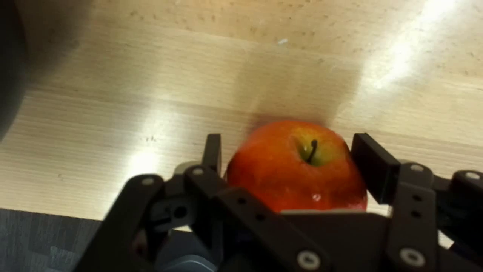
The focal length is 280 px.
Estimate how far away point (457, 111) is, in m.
0.175
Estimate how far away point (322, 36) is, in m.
0.153
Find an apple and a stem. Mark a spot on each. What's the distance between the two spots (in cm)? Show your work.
Apple: pixel (294, 166), depth ≈ 13.5 cm
Stem: pixel (314, 147), depth ≈ 14.9 cm
Difference across the image ≈ 1.6 cm
Depth difference = 14.9 − 13.5 = 1.4 cm
Total distance = √(difference across the image² + depth difference²) = √(1.6² + 1.4²) = 2.1 cm
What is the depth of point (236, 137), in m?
0.190
